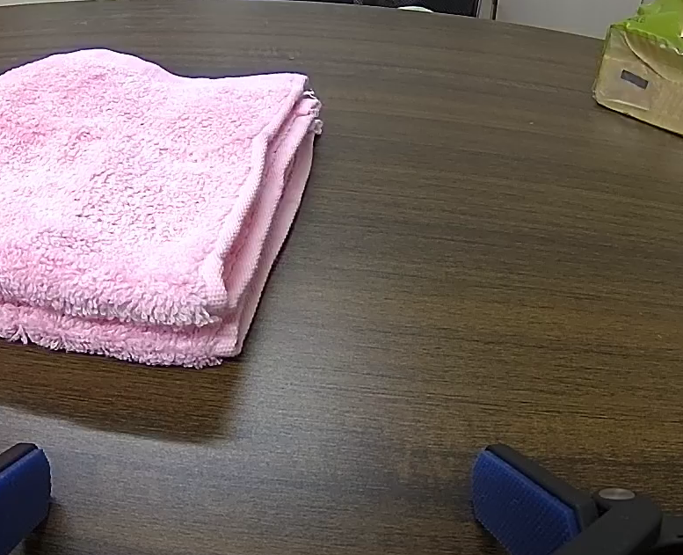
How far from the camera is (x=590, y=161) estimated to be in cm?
30.3

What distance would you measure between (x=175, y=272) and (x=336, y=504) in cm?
6.9

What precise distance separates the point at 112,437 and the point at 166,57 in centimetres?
28.8

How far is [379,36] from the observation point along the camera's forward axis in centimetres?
43.6

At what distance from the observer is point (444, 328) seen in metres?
0.195

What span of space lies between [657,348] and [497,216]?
0.274 ft

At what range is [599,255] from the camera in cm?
23.6

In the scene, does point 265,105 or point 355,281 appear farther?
point 265,105

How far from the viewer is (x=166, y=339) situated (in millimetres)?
167

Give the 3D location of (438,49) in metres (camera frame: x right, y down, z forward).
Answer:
(0.067, -0.152, 0.419)

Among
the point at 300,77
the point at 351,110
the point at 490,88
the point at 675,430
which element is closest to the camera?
the point at 675,430

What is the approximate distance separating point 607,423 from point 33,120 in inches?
8.81

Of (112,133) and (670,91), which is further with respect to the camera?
(670,91)

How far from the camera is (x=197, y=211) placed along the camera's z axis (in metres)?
0.197

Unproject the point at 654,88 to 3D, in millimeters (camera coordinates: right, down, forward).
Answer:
(186, -111, 345)

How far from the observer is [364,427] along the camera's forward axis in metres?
0.162

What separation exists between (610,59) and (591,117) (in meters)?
0.042

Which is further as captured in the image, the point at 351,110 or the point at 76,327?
the point at 351,110

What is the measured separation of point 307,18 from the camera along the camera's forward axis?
0.460 meters

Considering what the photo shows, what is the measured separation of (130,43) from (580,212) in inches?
11.88

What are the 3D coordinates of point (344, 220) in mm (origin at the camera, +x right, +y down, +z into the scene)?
(1, -21, 239)

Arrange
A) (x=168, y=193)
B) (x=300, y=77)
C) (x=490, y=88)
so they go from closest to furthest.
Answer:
(x=168, y=193) → (x=300, y=77) → (x=490, y=88)

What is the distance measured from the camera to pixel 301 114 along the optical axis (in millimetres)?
262
